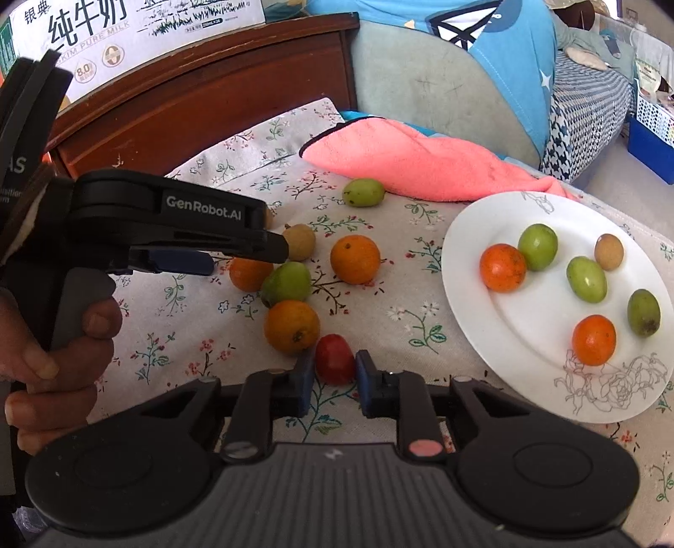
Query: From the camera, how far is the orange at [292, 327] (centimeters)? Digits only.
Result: 16.4
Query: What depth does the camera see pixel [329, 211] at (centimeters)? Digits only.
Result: 27.5
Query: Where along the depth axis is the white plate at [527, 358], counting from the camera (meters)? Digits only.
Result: 0.146
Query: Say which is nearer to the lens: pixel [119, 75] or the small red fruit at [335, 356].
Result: small red fruit at [335, 356]
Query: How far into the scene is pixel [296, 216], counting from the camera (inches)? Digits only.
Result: 10.9
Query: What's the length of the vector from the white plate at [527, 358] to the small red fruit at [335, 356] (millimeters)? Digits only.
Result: 107
